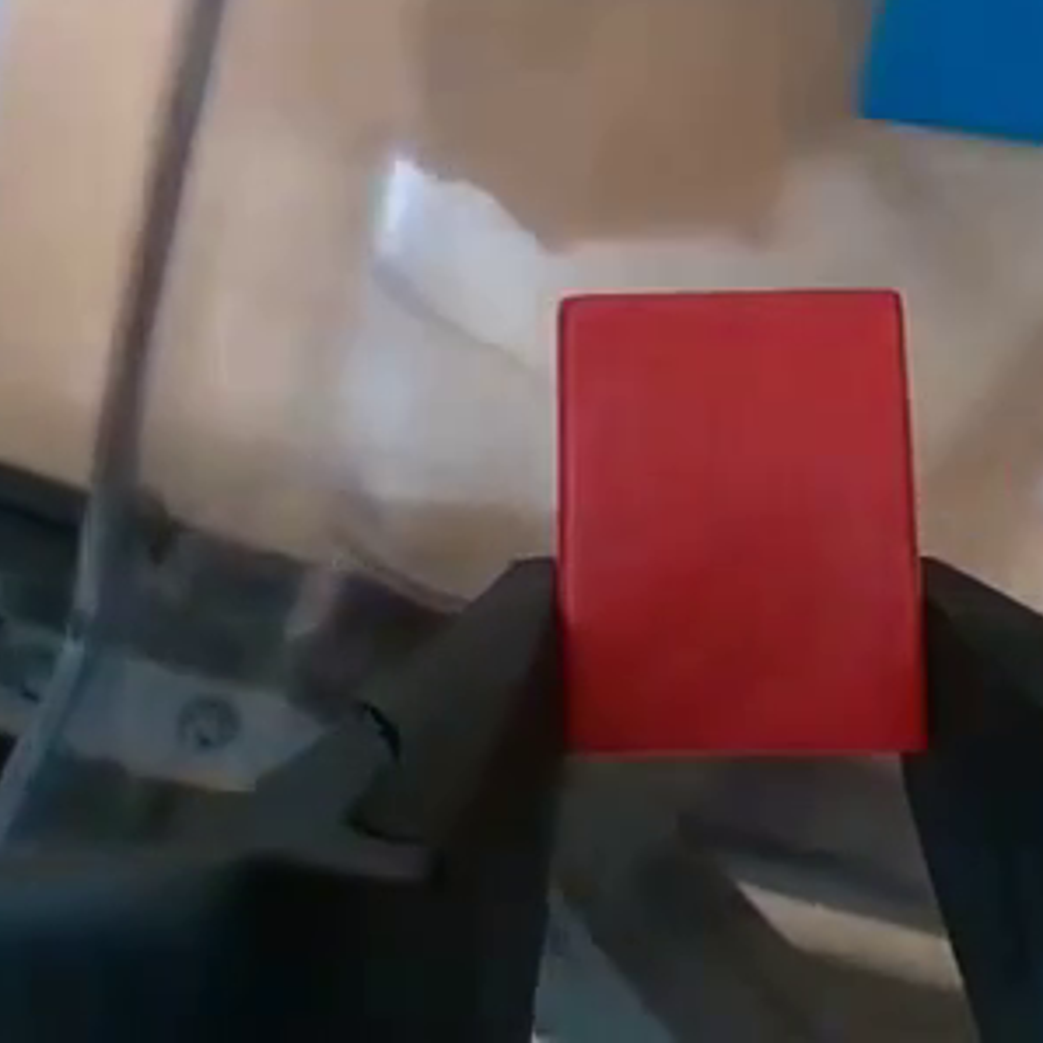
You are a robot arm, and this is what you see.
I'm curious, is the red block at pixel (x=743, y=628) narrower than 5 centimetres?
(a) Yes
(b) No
a
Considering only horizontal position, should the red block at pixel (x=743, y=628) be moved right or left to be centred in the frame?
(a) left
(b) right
a
